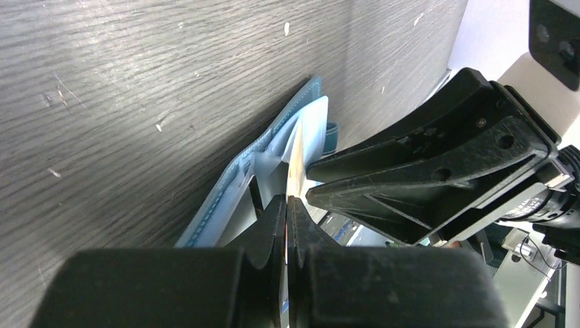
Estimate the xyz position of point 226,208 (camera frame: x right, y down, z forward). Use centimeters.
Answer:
(-2.6, 1.8, 12.1)

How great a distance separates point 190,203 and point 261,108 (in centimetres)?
5.9

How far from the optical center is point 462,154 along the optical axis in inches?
6.15

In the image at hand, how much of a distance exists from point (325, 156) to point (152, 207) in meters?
0.129

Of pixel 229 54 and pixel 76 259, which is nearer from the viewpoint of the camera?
pixel 76 259

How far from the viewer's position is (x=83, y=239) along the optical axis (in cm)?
10.1

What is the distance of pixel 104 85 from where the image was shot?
0.291ft

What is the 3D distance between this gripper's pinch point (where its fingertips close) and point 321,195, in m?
0.041

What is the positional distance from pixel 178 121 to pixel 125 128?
0.068ft

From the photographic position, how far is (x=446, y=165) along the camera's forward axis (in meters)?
0.159

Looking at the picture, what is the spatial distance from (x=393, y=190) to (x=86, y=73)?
159 mm

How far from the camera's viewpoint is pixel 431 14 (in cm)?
34.9

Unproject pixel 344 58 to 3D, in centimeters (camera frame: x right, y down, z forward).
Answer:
(3.8, -7.6, 20.9)

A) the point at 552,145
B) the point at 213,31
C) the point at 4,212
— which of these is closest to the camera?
the point at 4,212

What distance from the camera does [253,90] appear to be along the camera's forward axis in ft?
0.470

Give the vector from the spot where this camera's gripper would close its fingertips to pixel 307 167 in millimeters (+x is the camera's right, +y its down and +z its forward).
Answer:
(15, -17, 50)

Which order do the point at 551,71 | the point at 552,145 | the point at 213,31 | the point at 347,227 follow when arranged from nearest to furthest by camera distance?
1. the point at 213,31
2. the point at 552,145
3. the point at 551,71
4. the point at 347,227

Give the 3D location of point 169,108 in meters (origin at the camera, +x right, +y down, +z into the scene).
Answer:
(-0.045, -0.021, 0.110)

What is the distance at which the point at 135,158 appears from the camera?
0.347 ft

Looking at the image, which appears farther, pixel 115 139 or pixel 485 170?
pixel 485 170

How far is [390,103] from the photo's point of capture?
1.126 ft

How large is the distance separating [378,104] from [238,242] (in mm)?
261

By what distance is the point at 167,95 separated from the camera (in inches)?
4.21

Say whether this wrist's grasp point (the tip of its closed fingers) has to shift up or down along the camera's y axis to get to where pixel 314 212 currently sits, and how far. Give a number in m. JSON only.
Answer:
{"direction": "down", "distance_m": 0.026}

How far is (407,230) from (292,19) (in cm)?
15.1

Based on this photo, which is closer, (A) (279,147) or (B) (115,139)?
(B) (115,139)

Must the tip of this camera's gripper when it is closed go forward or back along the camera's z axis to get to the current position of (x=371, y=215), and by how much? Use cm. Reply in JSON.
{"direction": "forward", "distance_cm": 5.1}
